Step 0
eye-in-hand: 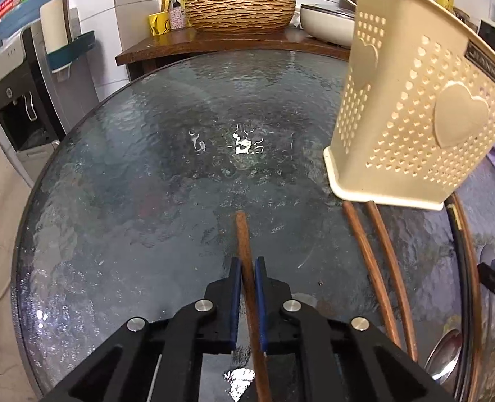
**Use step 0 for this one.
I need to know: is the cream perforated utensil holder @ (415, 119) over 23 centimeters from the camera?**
no

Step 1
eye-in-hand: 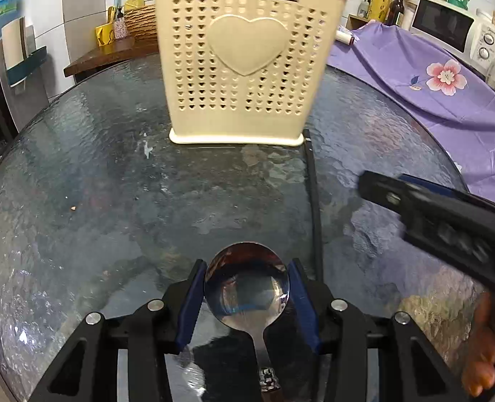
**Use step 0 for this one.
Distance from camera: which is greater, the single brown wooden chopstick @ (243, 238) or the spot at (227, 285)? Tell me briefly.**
The single brown wooden chopstick @ (243, 238) is farther.

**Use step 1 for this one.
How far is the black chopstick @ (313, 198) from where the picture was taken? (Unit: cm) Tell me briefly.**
Close to 17.5 centimeters.

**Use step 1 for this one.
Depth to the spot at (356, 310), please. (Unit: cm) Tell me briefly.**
6.9 centimeters from the camera.

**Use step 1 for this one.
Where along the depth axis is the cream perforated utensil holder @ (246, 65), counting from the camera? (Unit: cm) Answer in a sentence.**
The camera is 14.5 centimeters from the cream perforated utensil holder @ (246, 65).

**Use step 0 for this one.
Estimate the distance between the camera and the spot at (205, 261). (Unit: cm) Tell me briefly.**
Somewhere near 13.5 centimeters.

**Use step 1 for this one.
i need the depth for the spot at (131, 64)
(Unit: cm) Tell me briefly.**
It's roughly 38.6 centimeters from the lens.

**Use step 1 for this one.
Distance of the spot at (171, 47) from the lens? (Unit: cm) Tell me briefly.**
The depth is 12.6 centimeters.

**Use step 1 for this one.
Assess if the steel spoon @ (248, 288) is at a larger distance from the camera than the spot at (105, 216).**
no

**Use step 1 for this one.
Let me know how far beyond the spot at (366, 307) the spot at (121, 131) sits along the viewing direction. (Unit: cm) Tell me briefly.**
About 9.4 centimeters.

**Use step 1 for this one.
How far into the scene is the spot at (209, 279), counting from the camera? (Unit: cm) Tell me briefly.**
The depth is 10.7 centimeters.

